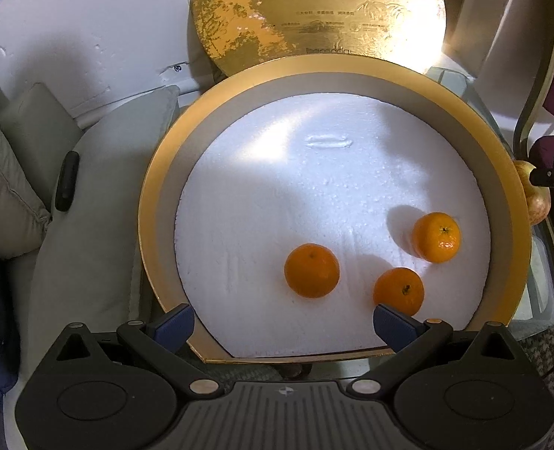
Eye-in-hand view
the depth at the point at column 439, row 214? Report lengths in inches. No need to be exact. Roughly 9 in.
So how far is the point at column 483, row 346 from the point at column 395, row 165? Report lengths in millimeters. Roughly 253 mm.
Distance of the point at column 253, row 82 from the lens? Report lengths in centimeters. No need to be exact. Roughly 30 cm.
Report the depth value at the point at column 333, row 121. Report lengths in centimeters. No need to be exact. Roughly 32 cm.
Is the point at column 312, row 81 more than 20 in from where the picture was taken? No.
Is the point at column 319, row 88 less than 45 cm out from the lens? Yes.
